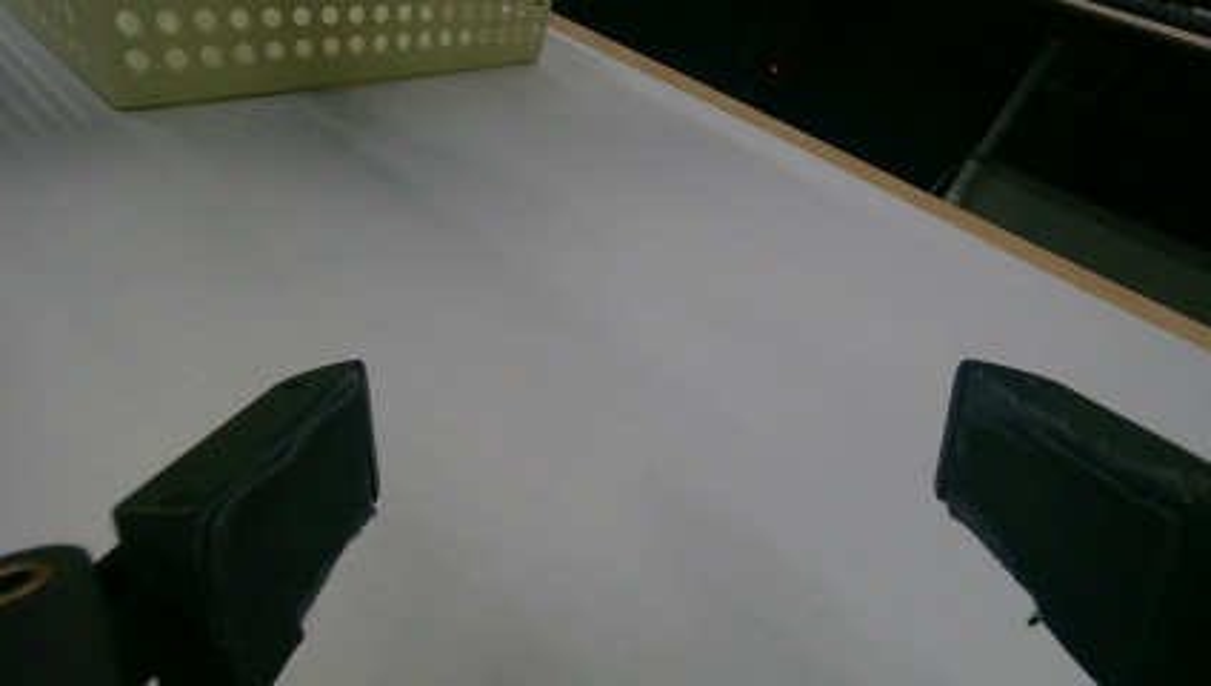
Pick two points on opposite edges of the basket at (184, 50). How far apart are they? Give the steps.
Physical span ≈ 26.7 cm
Edge pixels: (55, 54), (538, 54)
Apparent span = 538 - 55 = 483 px
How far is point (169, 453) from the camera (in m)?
0.16
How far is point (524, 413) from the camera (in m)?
0.20
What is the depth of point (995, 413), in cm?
8.3
